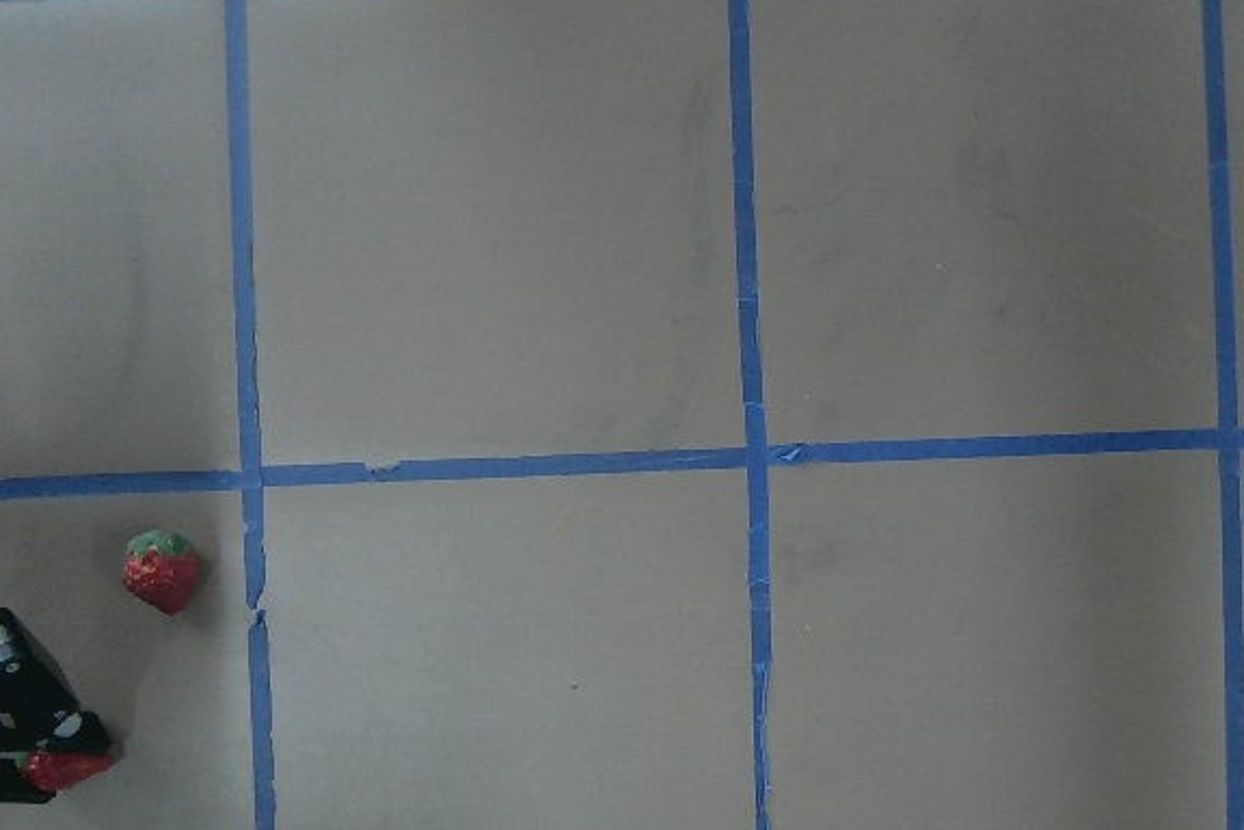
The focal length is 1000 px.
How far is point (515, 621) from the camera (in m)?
0.49
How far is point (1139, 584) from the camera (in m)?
0.50
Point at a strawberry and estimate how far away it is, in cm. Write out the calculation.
Position in the image: (163, 558)
Opposite edges: (126, 551), (195, 585)
Span in pixels = √((195 − 126)² + (585 − 551)²) = 77 px
Actual span ≈ 3.3 cm
Distance from the camera = focal length × actual span ÷ span in pixels = 1000 × 3.3 ÷ 77 = 42.9 cm
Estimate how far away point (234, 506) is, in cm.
48.0
